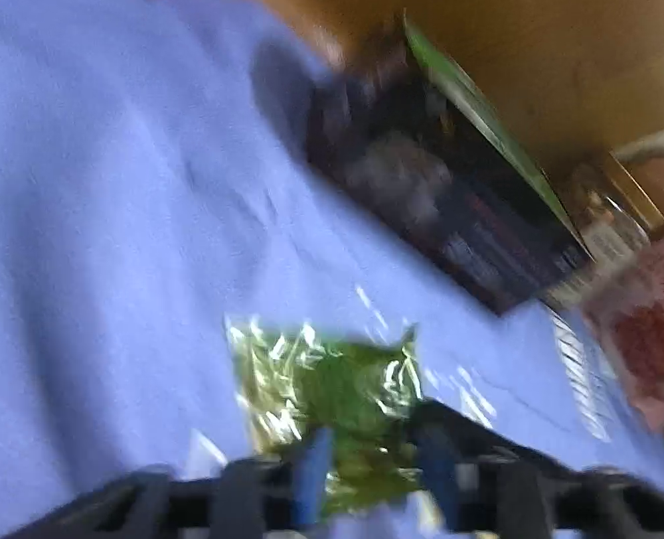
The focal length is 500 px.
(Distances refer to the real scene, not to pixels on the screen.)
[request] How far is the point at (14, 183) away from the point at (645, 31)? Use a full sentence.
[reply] In the real scene, the point at (14, 183) and the point at (645, 31) are separated by 469 millimetres, point to point.
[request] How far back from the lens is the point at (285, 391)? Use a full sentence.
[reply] Relative to the camera, the point at (285, 391) sits at a depth of 149 millimetres.
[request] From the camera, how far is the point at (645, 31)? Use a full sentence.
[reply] From the lens, the point at (645, 31) is about 341 millimetres away.
